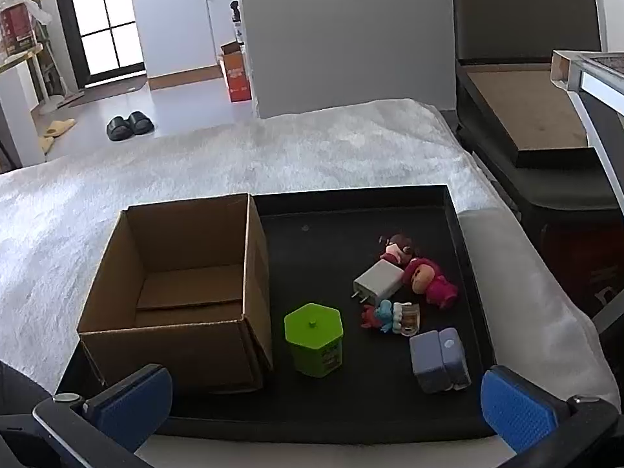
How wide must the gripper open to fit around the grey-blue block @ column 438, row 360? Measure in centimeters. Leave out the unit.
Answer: 4.5
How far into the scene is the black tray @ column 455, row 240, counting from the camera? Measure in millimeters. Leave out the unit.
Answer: 546
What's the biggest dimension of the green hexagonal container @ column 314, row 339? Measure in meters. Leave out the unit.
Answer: 0.067
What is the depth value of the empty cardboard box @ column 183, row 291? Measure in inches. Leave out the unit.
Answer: 20.4
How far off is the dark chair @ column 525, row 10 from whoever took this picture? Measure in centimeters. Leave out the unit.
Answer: 89.5
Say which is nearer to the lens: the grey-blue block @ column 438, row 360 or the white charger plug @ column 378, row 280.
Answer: grey-blue block
